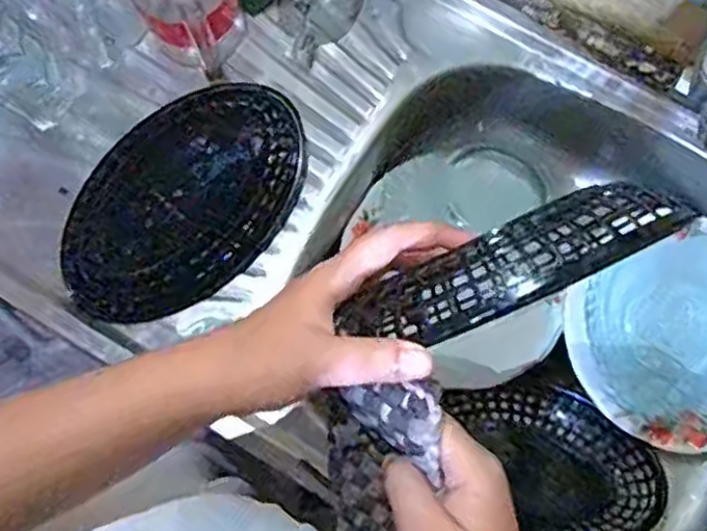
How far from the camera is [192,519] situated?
45.6 cm

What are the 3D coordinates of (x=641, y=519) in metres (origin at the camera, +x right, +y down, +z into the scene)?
(0.244, 0.210, 0.655)

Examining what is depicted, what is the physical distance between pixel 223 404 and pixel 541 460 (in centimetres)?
41.4

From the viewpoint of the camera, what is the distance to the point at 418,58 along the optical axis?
66.2 centimetres

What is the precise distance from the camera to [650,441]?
2.169 feet

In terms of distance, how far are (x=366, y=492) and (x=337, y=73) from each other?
0.384 meters

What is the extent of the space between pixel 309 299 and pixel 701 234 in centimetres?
47.1

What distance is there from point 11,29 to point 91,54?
3.03 inches

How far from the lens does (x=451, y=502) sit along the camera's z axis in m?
0.356

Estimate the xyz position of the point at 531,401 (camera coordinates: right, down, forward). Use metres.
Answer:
(0.165, 0.123, 0.712)

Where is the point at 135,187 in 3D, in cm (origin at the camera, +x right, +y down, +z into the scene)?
(-16.5, -6.1, 58.6)

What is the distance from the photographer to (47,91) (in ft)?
2.022

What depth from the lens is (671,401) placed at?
67.8cm

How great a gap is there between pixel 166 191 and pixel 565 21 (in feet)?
1.218

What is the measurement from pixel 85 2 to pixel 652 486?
2.002 ft

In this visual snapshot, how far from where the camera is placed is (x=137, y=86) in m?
0.672

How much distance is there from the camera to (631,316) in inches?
27.45

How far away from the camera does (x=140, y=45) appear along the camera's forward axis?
2.132 feet
